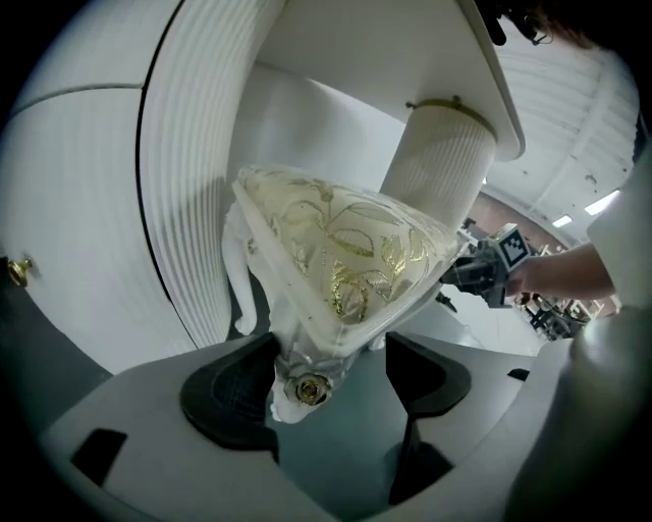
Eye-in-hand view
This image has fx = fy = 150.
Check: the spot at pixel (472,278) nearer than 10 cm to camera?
No
